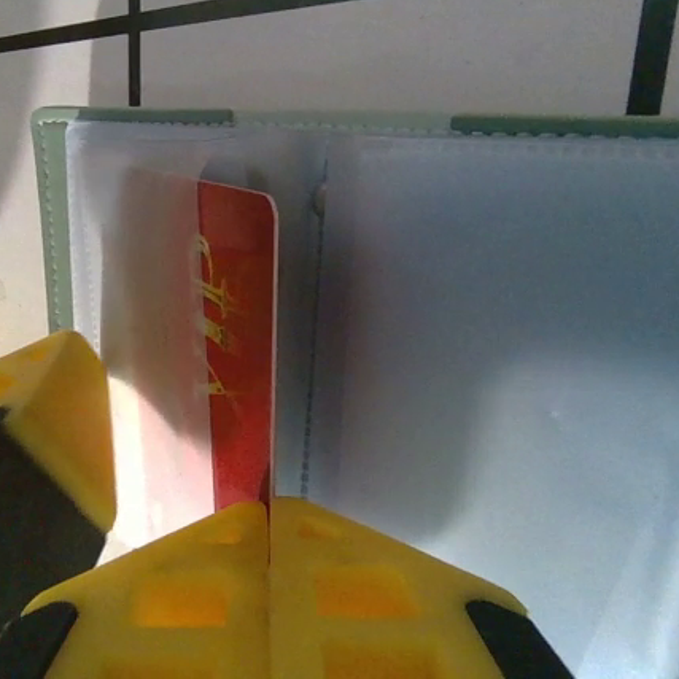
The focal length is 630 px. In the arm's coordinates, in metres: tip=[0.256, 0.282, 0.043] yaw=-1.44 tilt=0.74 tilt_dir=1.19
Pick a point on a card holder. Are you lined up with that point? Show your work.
Card holder: at (508, 363)
Where the gripper would land, going straight down: (367, 471)
Error right in the image ≈ 0.025 m
Error up in the image ≈ 0.024 m
Image right, in the arm's axes = (cos(yaw), sin(yaw)) = (cos(-1.44), sin(-1.44)) = (0.130, -0.991)
Image up, in the arm's axes = (-sin(yaw), cos(yaw)) = (0.991, 0.130)
Move = error right × image right + error up × image up = 0.025 × (0.130, -0.991) + 0.024 × (0.991, 0.130) = (0.027, -0.022) m
New position = tip + move = (0.256, 0.282) + (0.027, -0.022) = (0.283, 0.260) m
Length of the move = √(0.027² + (-0.022)²) = 0.035 m
Lined up (within 0.02 m)? 0.035 ≥ 0.02, so no
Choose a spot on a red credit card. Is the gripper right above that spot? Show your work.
Red credit card: at (237, 344)
Where the gripper would land, going straight down: (367, 471)
Error right in the image ≈ -0.007 m
Error up in the image ≈ 0.027 m
Image right, in the arm's axes = (cos(yaw), sin(yaw)) = (cos(-1.44), sin(-1.44)) = (0.130, -0.991)
Image up, in the arm's axes = (-sin(yaw), cos(yaw)) = (0.991, 0.130)
Move = error right × image right + error up × image up = -0.007 × (0.130, -0.991) + 0.027 × (0.991, 0.130) = (0.026, 0.010) m
New position = tip + move = (0.256, 0.282) + (0.026, 0.010) = (0.282, 0.292) m
Length of the move = √(0.026² + 0.010²) = 0.028 m
Lined up (within 0.02 m)? 0.028 ≥ 0.02, so no
